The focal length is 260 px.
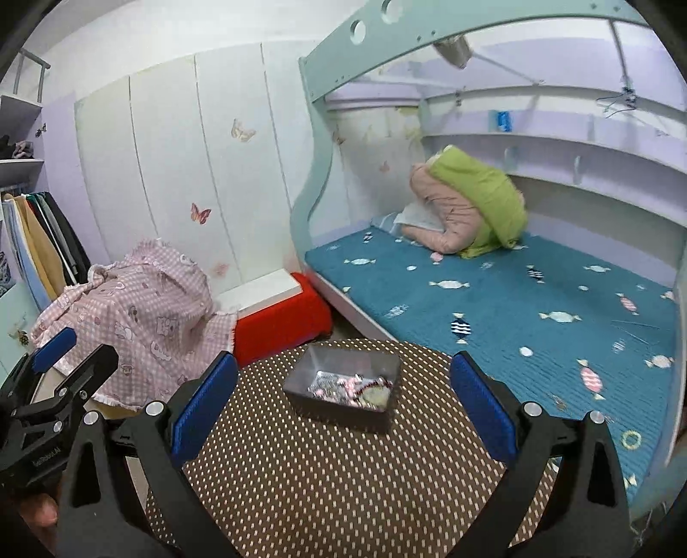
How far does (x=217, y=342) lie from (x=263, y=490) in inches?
41.44

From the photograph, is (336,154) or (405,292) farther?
(336,154)

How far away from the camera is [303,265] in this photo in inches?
64.39

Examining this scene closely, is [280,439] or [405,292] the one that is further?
[405,292]

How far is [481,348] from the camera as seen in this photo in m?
0.73

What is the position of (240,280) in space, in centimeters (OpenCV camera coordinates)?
(-62.4, 0.7, 152.7)

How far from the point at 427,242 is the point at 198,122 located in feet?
4.67

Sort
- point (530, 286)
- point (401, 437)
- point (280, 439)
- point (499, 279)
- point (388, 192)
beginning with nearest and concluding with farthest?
1. point (401, 437)
2. point (280, 439)
3. point (530, 286)
4. point (499, 279)
5. point (388, 192)

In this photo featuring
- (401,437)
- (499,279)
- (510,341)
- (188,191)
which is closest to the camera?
(401,437)

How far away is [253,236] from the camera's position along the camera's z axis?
1476 mm

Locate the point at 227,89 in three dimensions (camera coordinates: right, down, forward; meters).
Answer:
(-0.640, -1.048, 1.076)

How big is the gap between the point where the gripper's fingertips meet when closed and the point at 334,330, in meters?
1.50

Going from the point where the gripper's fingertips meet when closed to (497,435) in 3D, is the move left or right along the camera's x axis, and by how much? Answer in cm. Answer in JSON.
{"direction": "right", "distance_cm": 4.9}

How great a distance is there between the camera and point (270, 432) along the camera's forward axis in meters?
0.33

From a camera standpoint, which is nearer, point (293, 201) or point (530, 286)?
point (530, 286)

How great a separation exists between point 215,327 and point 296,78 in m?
1.47

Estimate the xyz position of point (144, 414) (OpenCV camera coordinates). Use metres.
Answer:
(-0.064, 0.043, 0.058)

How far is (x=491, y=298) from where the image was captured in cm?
92.4

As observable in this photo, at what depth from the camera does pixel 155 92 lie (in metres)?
0.88

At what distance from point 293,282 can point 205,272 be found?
0.54 metres

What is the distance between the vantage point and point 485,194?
112.1 cm

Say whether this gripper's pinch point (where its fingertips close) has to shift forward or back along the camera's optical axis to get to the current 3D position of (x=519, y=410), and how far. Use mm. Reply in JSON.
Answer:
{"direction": "back", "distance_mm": 65}

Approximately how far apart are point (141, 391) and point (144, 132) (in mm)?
1257

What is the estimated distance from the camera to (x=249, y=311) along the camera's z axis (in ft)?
4.24

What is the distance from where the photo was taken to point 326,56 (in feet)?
3.13

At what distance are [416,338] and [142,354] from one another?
901mm

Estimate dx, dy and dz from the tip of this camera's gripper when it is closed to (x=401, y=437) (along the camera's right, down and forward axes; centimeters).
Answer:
(7.5, 17.0, 16.7)
